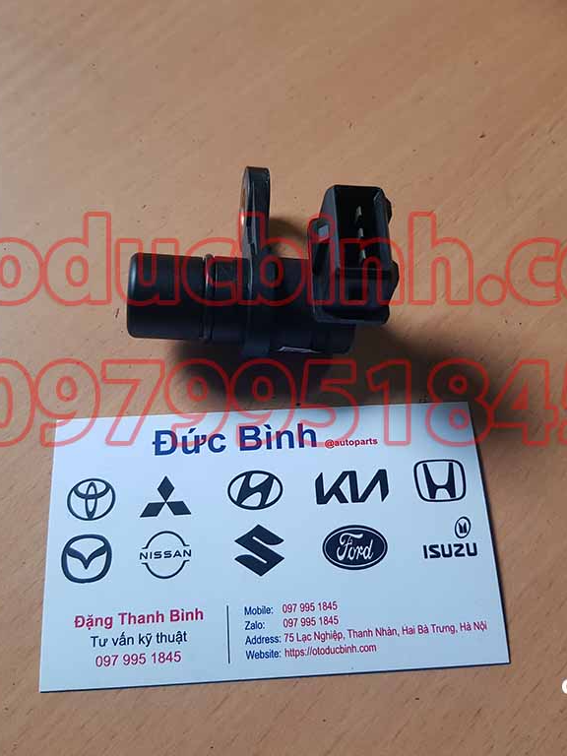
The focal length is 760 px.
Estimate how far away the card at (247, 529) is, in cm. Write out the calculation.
Edge pixels: (43, 567), (494, 544)
Real size ~ 9.2 cm
Size in pixels = sqrt((494 - 43)**2 + (567 - 544)**2) = 452 px
Distance from the camera = focal length * real size / size in pixels = 760 * 9.2 / 452 = 15.5 cm
